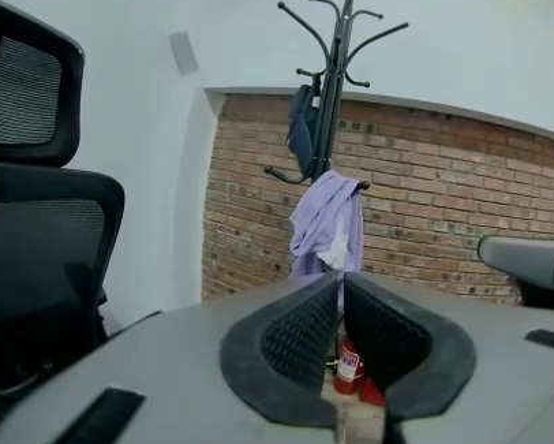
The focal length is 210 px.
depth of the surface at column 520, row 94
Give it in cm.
35.3 cm, roughly.

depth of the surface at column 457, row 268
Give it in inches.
About 28.8 in from the camera.

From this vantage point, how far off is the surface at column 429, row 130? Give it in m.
0.683 m, roughly.

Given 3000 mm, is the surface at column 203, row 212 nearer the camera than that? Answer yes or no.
yes

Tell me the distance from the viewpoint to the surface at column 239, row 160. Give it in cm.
Looks like 110.0 cm.

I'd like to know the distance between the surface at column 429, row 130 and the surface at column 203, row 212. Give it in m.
The distance is about 1.279 m.

